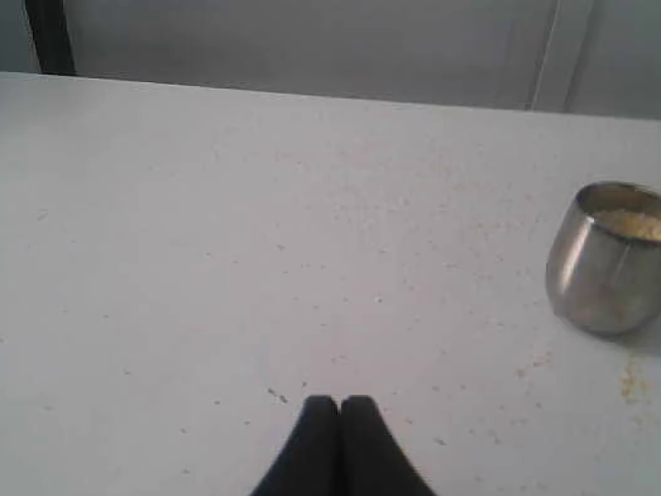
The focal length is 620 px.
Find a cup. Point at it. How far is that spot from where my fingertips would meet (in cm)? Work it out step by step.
Where the fingertips would meet: pixel (337, 441), depth ≈ 12.0 cm
Cup: pixel (618, 258), depth ≈ 35.4 cm
Forward = object depth − fingertip depth = 35.4 − 12.0 = 23.4 cm
Right of the fingertips ≈ 16.2 cm
Down from the fingertips ≈ -4.1 cm
Distance = √(forward² + right² + down²) = √(23.4² + 16.2² + (-4.1)²) = 28.8 cm
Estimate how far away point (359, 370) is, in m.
0.351
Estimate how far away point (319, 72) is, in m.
1.075
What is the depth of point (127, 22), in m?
1.028
